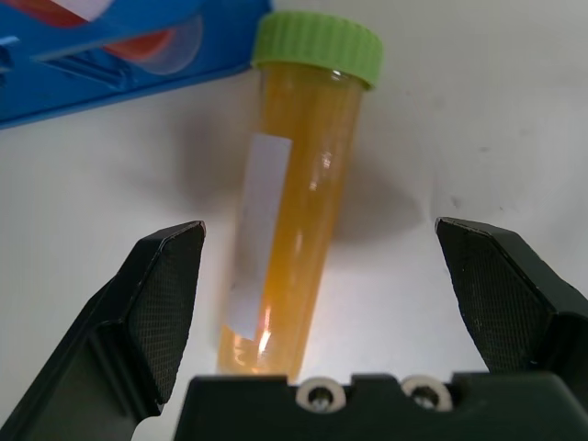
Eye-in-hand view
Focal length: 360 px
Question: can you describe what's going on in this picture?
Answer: a tube of orange-yellow stuff with a green cap and a blank white label is lying on a pale surface between two black gripper fingers. part of a blue plastic holder with some reddish-orange things in it shows in the top left corner.

Question: I need the depth offset of the spot at (x=220, y=110) relative to the spot at (x=344, y=86), please. (in cm)
Answer: Around 2.6 cm

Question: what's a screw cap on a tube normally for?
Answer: it seals the tube so the contents don't spill out.

Question: The spot at (x=143, y=223) or the spot at (x=457, y=84): which one is farther away from the camera?
Answer: The spot at (x=143, y=223)

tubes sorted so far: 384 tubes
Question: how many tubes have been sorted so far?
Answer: 384 tubes have been sorted so far.

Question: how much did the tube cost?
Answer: can't tell from the photo.

